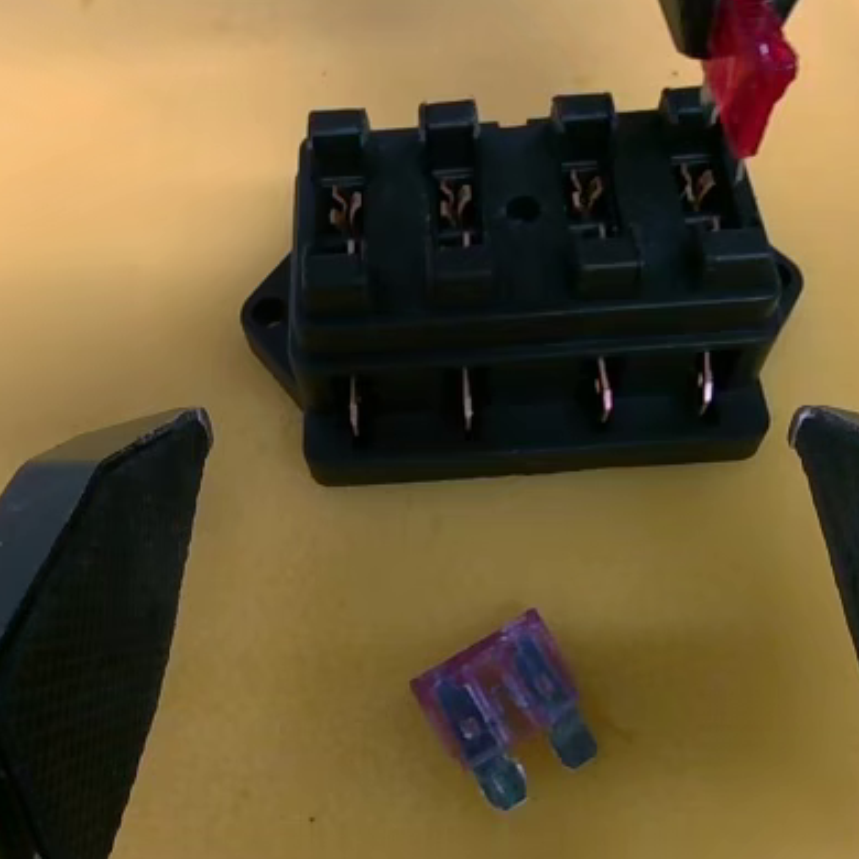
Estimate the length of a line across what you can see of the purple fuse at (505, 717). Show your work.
Physical span ≈ 1.8 cm
Edges: (449, 751), (571, 679)
Span in the image = √((571 - 449)² + (751 - 679)²) = 142 px
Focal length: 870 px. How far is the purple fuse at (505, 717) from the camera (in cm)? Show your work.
Distance = focal length · physical span / span in the image = 870 · 1.8 / 142 = 11.0 cm
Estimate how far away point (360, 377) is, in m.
0.117
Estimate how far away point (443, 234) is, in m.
0.116
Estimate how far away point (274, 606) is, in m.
0.122
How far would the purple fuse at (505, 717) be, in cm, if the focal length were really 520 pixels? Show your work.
Distance = focal length · physical span / span in the image = 520 · 1.8 / 142 = 6.6 cm
